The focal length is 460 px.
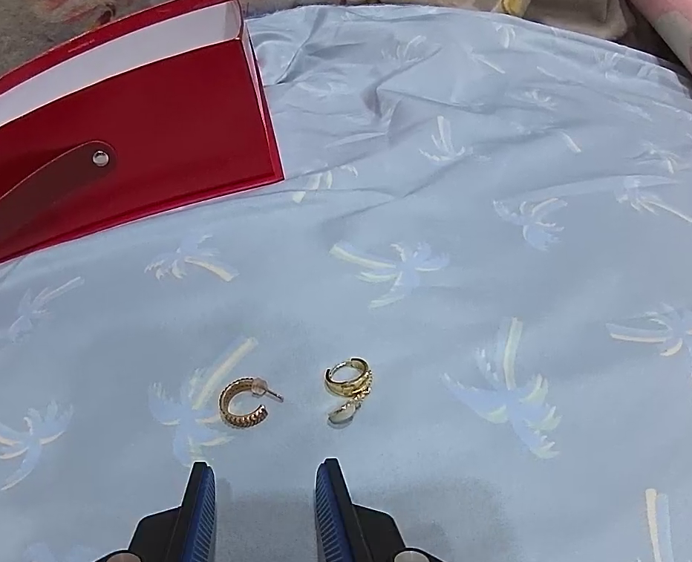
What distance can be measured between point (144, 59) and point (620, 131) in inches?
17.36

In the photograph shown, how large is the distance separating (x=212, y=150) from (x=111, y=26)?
0.874 ft

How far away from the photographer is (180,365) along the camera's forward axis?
0.167 m

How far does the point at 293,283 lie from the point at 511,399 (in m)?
0.101

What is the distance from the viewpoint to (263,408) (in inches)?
5.82

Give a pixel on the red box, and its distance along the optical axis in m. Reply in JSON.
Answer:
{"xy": [84, 185], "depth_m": 0.240}

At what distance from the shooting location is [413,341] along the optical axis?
16.5 cm

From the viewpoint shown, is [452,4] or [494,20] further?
[452,4]

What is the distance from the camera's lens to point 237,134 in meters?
0.251

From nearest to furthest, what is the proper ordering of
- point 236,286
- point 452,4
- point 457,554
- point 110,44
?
point 457,554, point 236,286, point 110,44, point 452,4

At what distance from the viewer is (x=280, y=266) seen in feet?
0.676

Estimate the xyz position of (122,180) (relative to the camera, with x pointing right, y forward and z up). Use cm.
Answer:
(-12.9, 24.9, 6.5)

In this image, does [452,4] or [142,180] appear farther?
[452,4]

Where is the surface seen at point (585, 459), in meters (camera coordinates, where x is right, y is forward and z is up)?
(0.077, 0.122, -0.050)

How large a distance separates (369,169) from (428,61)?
0.599ft

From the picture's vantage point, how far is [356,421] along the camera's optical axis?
5.56 inches

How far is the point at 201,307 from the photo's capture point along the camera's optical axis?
7.50 inches

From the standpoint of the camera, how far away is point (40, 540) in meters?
0.110

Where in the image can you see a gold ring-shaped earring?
(347,385)
